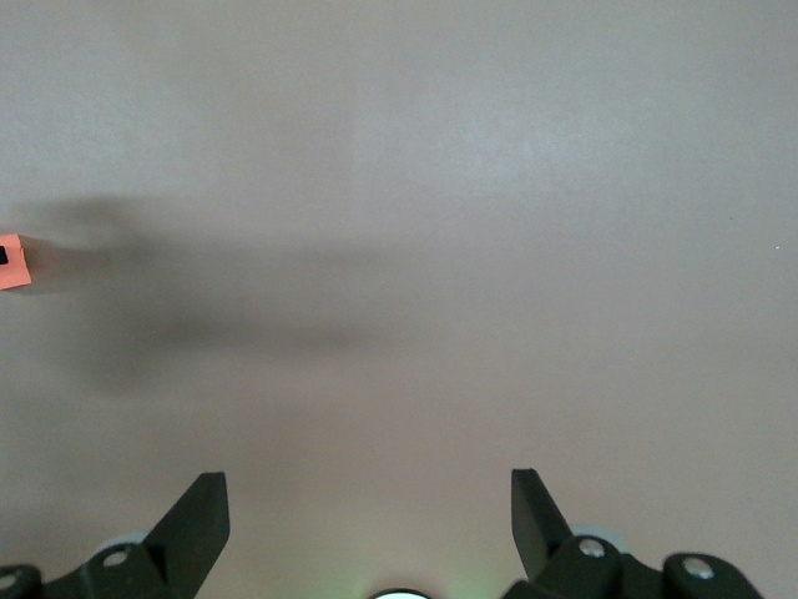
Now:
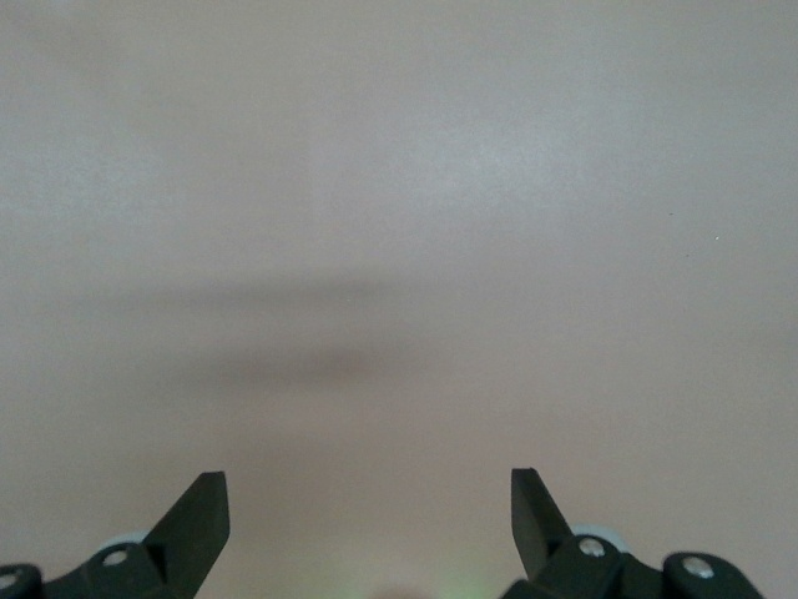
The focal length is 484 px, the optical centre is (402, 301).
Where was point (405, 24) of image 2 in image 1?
out of view
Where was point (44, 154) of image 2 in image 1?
[73, 104]
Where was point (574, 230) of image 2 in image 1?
[626, 228]
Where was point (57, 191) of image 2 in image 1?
[85, 145]
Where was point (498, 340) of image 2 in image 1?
[533, 336]
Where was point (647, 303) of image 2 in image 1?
[694, 311]
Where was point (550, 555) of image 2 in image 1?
on the gripper
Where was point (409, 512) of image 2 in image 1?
[425, 503]
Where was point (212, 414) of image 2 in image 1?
[231, 389]
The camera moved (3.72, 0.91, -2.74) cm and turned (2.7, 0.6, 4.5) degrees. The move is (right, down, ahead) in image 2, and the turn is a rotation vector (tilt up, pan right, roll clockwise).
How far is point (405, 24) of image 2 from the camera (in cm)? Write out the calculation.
In image 1: out of view, so can't triangulate
Depth by eye ≈ 55.6 cm
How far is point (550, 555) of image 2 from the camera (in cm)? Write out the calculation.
In image 1: it moves with the camera, so can't triangulate
Depth by eye ≈ 11.3 cm
